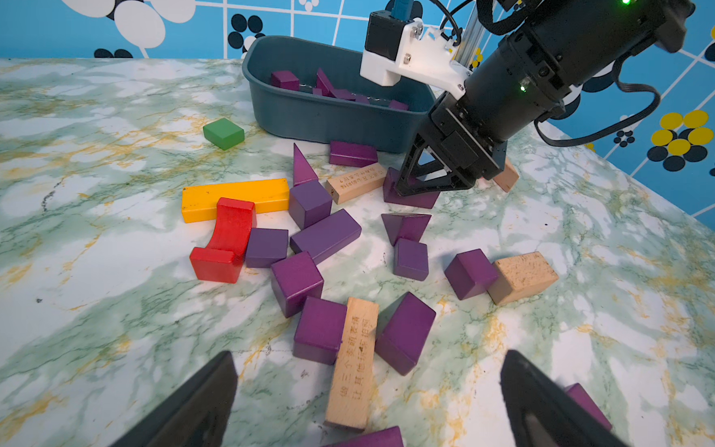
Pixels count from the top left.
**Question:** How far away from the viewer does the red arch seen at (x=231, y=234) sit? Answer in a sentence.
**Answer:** Relative to the camera, the red arch seen at (x=231, y=234) sits at a depth of 22.6 cm.

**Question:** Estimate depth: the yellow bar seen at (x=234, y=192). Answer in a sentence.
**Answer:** From the viewpoint of this photo, the yellow bar seen at (x=234, y=192) is 25.5 cm away.

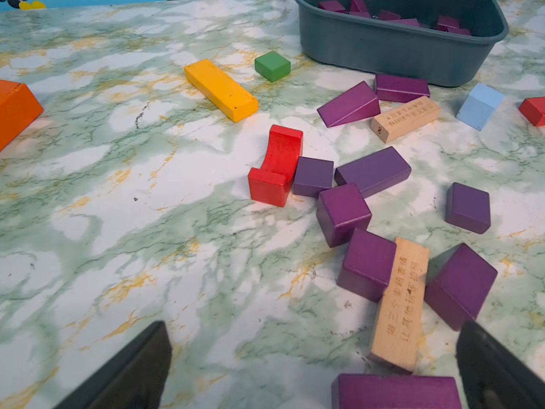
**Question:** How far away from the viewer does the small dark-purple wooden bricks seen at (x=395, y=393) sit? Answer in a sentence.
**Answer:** Relative to the camera, the small dark-purple wooden bricks seen at (x=395, y=393) sits at a depth of 15.0 cm.

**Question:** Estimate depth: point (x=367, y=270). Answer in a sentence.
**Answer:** From the viewpoint of this photo, point (x=367, y=270) is 18.3 cm away.

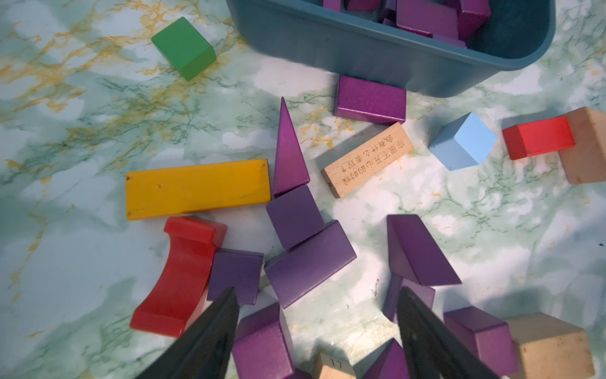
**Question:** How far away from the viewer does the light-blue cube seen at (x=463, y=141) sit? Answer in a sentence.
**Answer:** Relative to the camera, the light-blue cube seen at (x=463, y=141) sits at a depth of 16.7 cm.

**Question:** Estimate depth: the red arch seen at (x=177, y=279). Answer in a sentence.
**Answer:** From the viewpoint of this photo, the red arch seen at (x=177, y=279) is 13.4 cm away.

